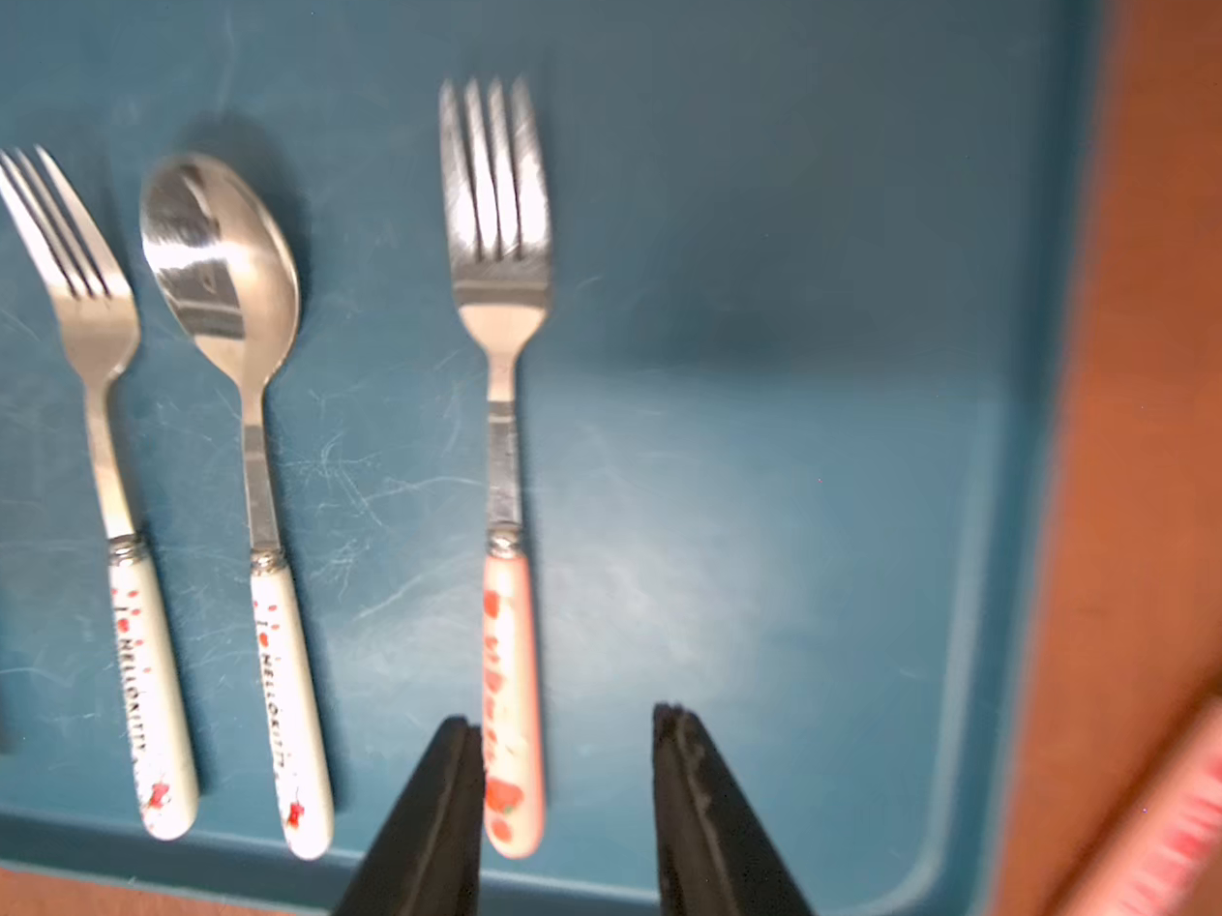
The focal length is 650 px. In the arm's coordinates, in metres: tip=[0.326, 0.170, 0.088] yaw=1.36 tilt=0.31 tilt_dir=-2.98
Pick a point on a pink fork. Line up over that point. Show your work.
Pink fork: at (501, 378)
Where the gripper would land: (613, 547)
Gap right in the image ≈ -0.028 m
Gap up in the image ≈ 0.040 m
Image right, in the arm's axes = (cos(yaw), sin(yaw)) = (cos(1.36), sin(1.36)) = (0.209, 0.978)
Image up, in the arm's axes = (-sin(yaw), cos(yaw)) = (-0.978, 0.209)
Move = gap right × image right + gap up × image up = -0.028 × (0.209, 0.978) + 0.040 × (-0.978, 0.209) = (-0.045, -0.019) m
New position = tip + move = (0.326, 0.170) + (-0.045, -0.019) = (0.281, 0.151) m
Distance to move = √((-0.045)² + (-0.019)²) = 0.049 m
Lined up to begin with (within 0.02 m)? 0.049 ≥ 0.02, so no
